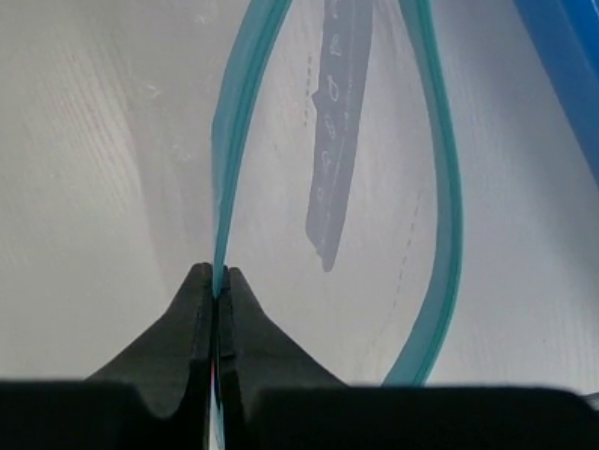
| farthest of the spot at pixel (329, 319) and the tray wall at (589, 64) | spot at pixel (329, 319) |
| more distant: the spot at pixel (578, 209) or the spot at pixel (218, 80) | spot at pixel (578, 209) |
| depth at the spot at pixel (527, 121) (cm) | 31.6 |
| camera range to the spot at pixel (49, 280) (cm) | 32.2 |
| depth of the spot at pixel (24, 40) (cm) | 26.6 |
